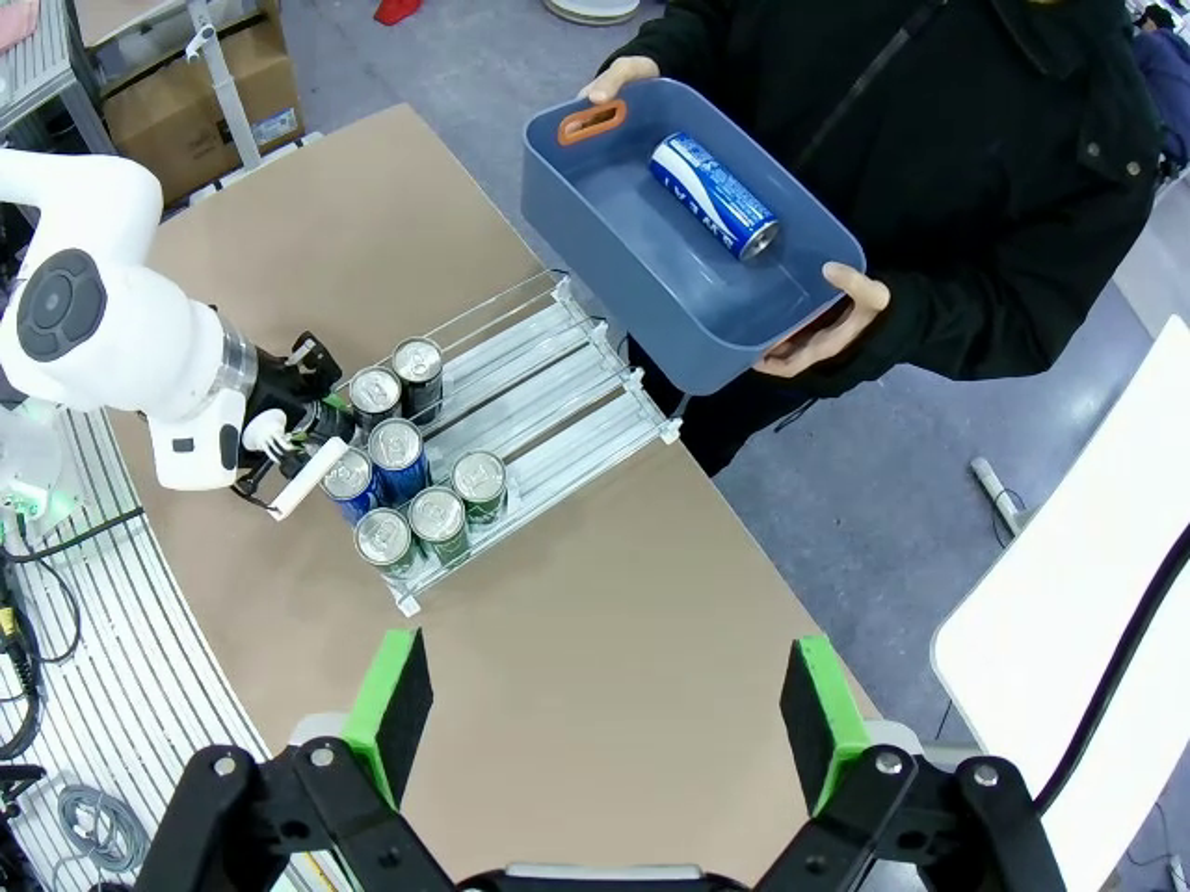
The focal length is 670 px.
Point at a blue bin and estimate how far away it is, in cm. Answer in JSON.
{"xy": [733, 298], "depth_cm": 59.9}
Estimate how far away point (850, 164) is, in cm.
56.3
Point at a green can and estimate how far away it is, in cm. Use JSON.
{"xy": [436, 510], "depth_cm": 59.4}
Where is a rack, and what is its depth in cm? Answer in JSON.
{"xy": [540, 391], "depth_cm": 79.2}
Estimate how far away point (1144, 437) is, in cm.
94.5
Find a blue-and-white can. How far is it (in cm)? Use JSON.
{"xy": [683, 166], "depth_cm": 58.3}
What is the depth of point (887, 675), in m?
1.694
